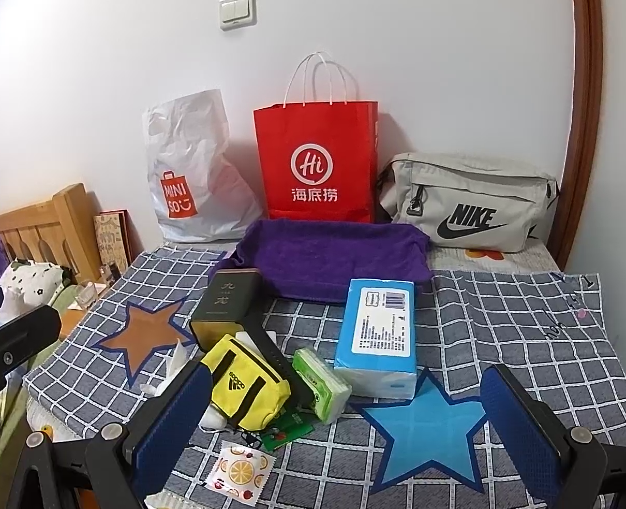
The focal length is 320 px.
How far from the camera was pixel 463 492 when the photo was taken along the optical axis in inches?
8.54

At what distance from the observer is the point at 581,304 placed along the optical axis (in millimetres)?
409

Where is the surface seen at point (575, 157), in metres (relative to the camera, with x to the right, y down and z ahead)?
(0.606, -0.244, 0.536)

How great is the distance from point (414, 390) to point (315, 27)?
709 millimetres

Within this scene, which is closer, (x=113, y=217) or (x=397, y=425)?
(x=397, y=425)

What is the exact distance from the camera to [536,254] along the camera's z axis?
57.0cm

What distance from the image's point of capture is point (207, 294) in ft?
1.440

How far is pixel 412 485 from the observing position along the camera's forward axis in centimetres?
23.5

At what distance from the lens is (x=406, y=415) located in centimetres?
31.1

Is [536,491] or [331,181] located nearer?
[536,491]

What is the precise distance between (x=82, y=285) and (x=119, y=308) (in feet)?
2.050

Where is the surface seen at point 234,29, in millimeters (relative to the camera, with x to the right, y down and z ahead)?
(-200, -529, 600)

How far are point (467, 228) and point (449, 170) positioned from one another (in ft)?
0.391

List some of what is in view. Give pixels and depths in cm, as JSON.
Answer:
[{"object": "dark tin", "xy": [229, 304], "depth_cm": 41.2}, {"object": "fruit-print sachet", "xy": [240, 473], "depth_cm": 26.6}, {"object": "blue tissue box", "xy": [382, 330], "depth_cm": 35.6}, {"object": "folded purple towel", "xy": [336, 255], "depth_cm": 61.0}, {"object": "green tissue pack", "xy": [323, 384], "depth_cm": 30.5}]

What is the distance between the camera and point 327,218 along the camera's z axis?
67.0 cm

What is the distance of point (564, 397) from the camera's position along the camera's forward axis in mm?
276

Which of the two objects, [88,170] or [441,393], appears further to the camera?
[88,170]

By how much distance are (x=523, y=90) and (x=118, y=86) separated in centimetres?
106.4
